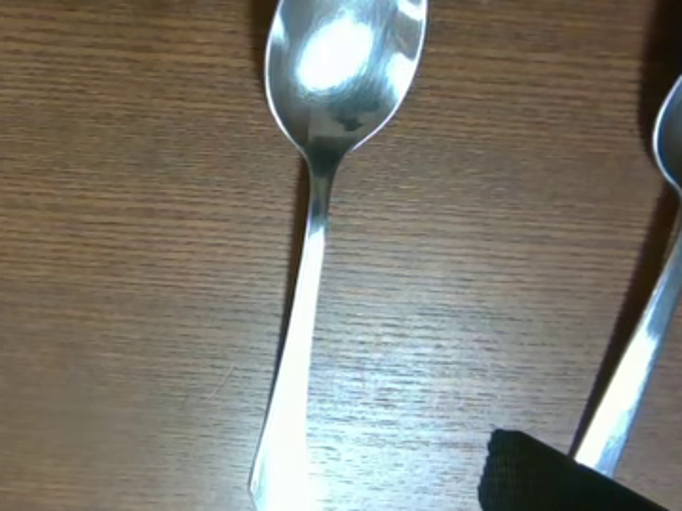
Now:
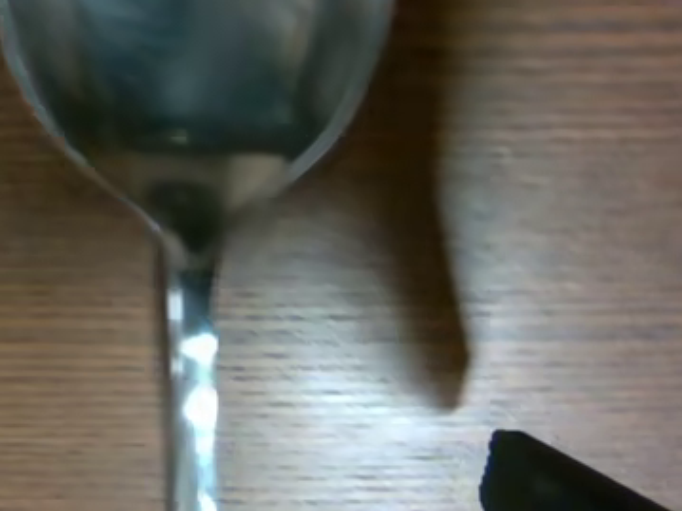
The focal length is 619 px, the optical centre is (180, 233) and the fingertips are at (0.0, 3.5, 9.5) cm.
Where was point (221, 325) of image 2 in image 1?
[329, 220]
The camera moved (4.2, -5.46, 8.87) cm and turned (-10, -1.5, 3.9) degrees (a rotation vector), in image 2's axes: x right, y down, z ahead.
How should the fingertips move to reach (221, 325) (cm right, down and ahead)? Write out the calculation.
Match in image 1: (329, 220)
Lens distortion: small
With the camera's turn undone = (329, 220) rotated by (10, 1.5, -3.9) degrees = (345, 99)
Disparity in y = 99 - 325 = -226 px
Pixels from centre = 99 - 233 = -134 px
Depth = (focal length × move down - pixels from centre × move ahead) / disparity = (619 × (-5.46) - (-134) × 8.87) / (-226) = (-3379.74 - (-1188.58)) / (-226) = -2191.16 / (-226) = 9.7 cm
Right of the camera = (x - centre x) × depth / focal length = (221 - 180) × 9.7 / 619 = 0.6 cm
Down from the camera = (y - centre y) × depth / focal length = (325 - 233) × 9.7 / 619 = 1.4 cm
From the fingertips = (right, down, depth) - fingertips = (0.6, 1.4, 9.7) - (0.0, 3.5, 9.5) = (0.6, -2.1, 0.2) cm
Between the fingers? maybe
